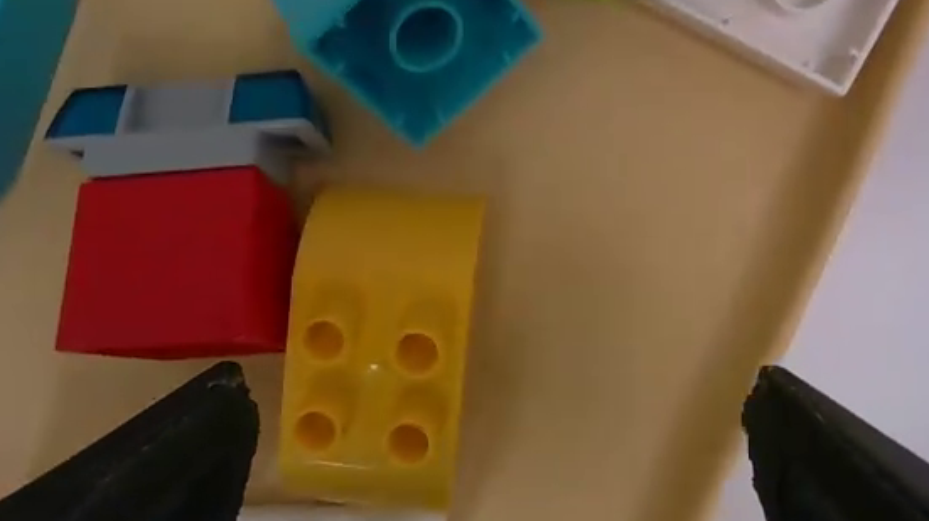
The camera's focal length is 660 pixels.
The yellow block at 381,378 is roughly 31 millimeters across.
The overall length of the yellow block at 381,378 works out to 57 millimeters.
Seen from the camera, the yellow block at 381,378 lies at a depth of 115 millimeters.
